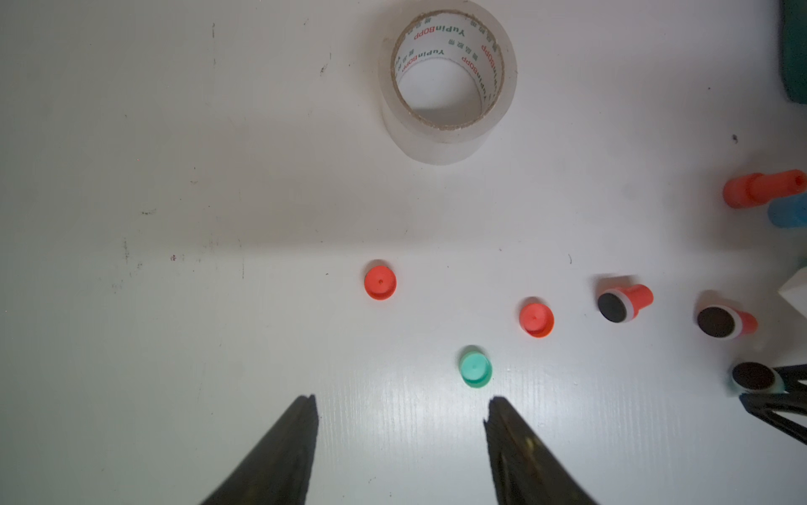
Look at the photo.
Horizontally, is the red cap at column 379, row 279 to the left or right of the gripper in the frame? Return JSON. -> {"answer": "left"}
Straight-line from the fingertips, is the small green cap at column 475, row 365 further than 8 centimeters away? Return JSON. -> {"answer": true}
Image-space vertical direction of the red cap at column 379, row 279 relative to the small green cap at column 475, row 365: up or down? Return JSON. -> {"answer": "up"}
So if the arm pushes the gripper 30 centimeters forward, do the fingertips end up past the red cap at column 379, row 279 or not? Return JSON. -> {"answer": true}
